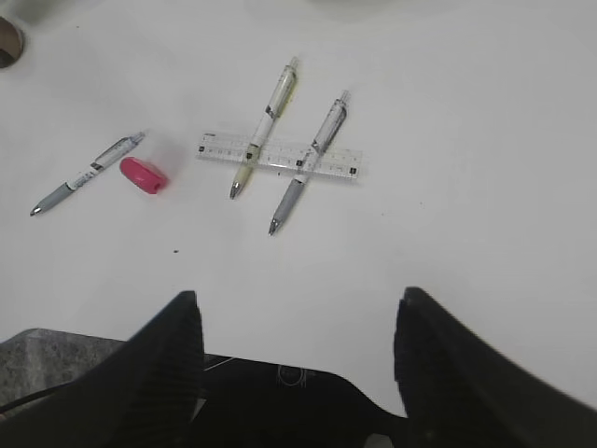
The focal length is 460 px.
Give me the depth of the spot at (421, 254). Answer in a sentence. The camera is separated from the spot at (421, 254) by 38.3 centimetres.
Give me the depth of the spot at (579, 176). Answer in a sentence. The camera is separated from the spot at (579, 176) by 36.2 centimetres.
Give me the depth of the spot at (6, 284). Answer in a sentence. The camera is separated from the spot at (6, 284) by 48.9 centimetres.
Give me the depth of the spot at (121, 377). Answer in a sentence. The camera is separated from the spot at (121, 377) by 7.9 centimetres.
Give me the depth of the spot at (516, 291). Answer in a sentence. The camera is separated from the spot at (516, 291) by 35.9 centimetres.
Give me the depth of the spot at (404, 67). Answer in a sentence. The camera is separated from the spot at (404, 67) by 41.6 centimetres.
